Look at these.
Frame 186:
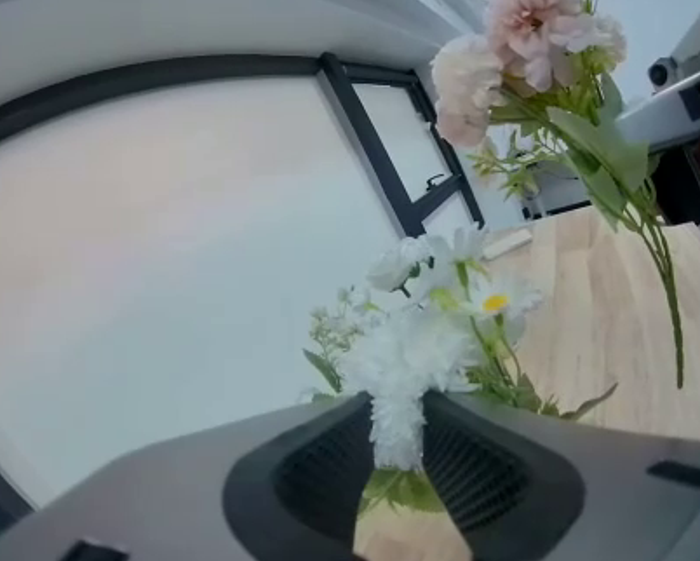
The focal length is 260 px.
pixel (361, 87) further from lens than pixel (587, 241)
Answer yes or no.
Yes.
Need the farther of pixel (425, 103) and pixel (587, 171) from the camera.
Pixel (425, 103).
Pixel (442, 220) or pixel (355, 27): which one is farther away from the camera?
Pixel (442, 220).
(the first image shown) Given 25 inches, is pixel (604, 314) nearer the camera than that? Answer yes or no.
Yes.
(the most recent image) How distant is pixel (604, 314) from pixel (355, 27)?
51.8 inches.
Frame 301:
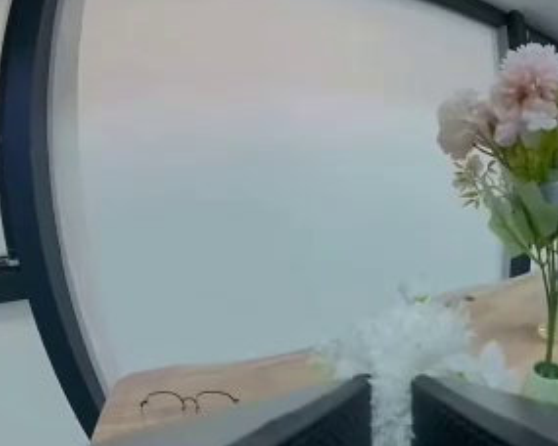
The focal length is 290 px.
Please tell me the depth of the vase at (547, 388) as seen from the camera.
5.7 inches.
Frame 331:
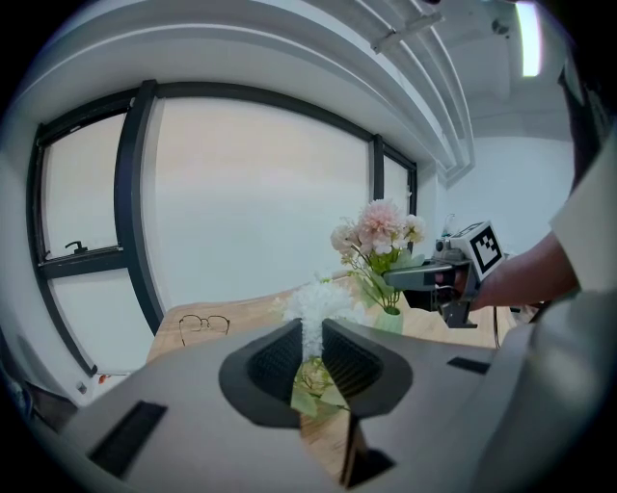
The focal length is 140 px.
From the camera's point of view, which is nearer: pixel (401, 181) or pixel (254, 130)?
Pixel (254, 130).
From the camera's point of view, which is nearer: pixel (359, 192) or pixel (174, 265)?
Pixel (174, 265).
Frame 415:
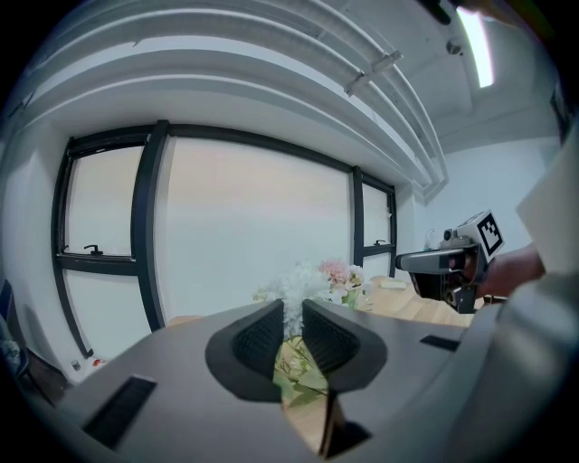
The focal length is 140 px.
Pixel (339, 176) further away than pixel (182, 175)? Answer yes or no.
Yes.
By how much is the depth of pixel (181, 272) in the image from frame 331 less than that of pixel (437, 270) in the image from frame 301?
14.9 inches.
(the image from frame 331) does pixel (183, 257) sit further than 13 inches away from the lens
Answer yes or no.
Yes.
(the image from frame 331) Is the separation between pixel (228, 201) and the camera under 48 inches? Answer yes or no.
Yes.
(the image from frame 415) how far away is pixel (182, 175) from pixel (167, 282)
26.5 inches.
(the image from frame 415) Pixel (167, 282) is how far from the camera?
25.7 inches.
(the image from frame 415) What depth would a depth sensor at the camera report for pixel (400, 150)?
43.7 inches.
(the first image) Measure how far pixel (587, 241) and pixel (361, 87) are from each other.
50.3 inches.
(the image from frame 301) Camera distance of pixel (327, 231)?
35.6 inches.
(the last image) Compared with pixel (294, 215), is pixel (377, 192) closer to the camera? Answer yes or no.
No.
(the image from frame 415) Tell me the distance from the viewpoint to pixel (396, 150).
44.1 inches.
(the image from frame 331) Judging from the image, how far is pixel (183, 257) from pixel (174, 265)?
2.6 inches.
